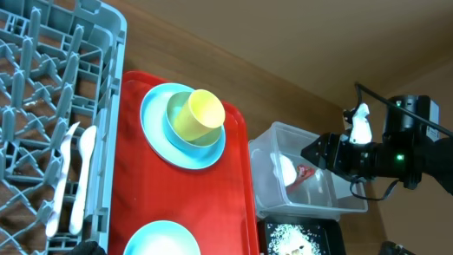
The true width of the yellow cup at <201, 116> is 0.065 m.
Looking through the camera, the red tray at <209, 204> is about 0.534 m away.
The distance between the lens and the yellow cup at <201, 116> is 0.479 m.
Between the yellow cup at <201, 116> and the red tray at <209, 204>, the distance is 0.168 m.
